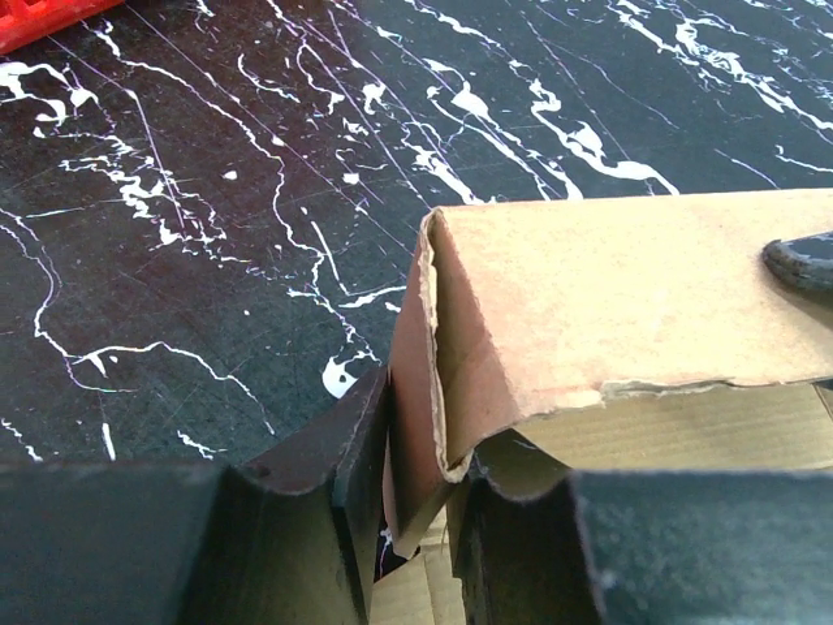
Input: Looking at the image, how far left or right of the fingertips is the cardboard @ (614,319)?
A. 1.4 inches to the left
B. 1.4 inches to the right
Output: B.
